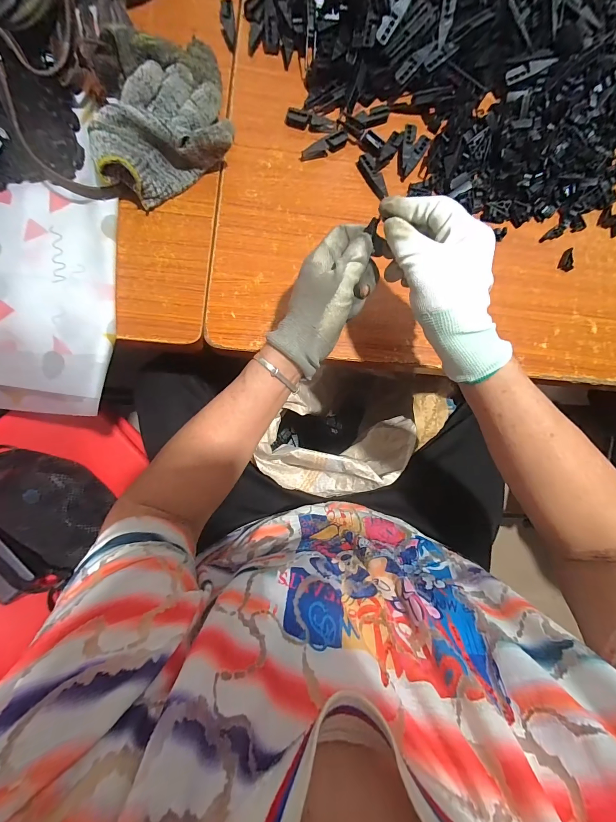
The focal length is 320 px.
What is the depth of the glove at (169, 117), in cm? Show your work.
Opposite edges: (145, 33), (145, 211)
Actual span ≈ 20.0 cm
Apparent span = 211 - 33 = 178 px
Depth = focal length * actual span / apparent span = 320 * 20.0 / 178 = 36.0 cm
